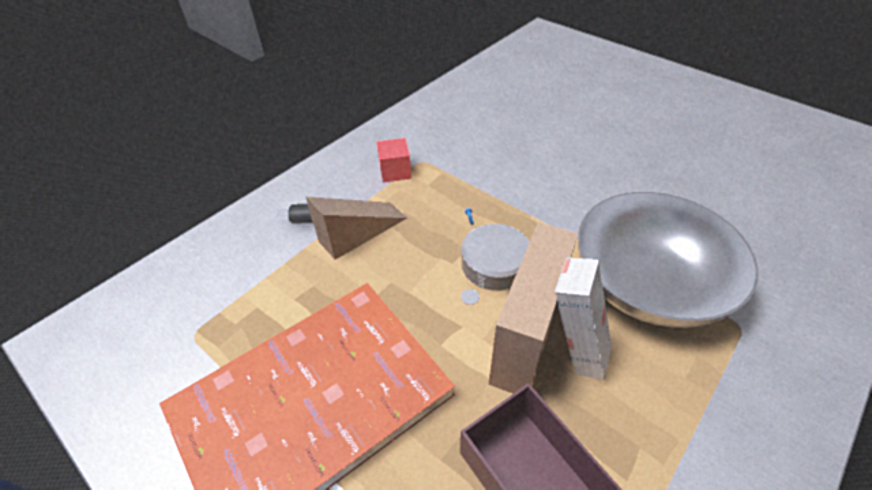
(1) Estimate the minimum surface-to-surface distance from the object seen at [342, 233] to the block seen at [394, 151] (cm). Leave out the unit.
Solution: 4.4
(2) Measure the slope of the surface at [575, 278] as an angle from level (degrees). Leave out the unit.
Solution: 19
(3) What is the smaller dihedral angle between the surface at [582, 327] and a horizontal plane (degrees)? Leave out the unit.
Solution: 90
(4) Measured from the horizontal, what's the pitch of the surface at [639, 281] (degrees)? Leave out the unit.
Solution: 0
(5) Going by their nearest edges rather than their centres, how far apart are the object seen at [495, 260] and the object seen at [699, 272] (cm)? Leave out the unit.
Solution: 5.2
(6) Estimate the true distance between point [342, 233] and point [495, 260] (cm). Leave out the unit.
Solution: 18.9
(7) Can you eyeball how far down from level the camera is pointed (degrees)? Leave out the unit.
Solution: 48
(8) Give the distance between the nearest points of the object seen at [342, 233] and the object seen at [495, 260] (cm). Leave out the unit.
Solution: 9.9
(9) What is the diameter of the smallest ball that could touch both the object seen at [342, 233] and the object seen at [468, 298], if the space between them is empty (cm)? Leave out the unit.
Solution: 14.3
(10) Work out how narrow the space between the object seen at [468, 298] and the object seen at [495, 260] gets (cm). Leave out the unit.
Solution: 0.6
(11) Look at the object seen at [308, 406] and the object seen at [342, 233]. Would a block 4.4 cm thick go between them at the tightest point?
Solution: yes
